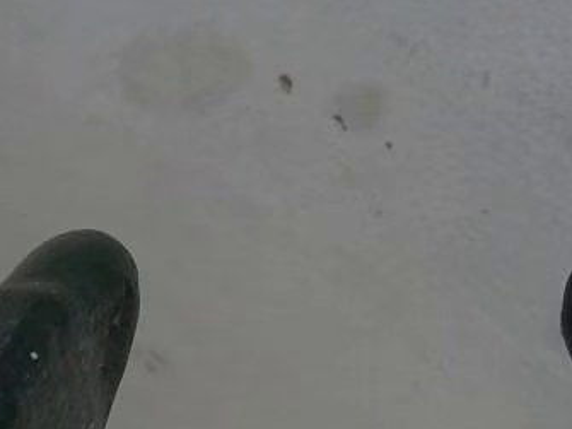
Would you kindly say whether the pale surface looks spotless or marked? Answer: Marked with spots and smudges
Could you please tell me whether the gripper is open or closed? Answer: The gripper appears to be open, with its dark fingers wide apart.
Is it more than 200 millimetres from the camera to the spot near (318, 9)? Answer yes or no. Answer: yes
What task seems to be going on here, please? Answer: No clear task can be made out, as the gripper is just facing a bare, pale surface.
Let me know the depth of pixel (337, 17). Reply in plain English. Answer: Maybe 318 millimetres.
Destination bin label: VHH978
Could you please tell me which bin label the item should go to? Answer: VHH978
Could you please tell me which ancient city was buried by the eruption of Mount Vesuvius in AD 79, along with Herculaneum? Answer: Pompeii
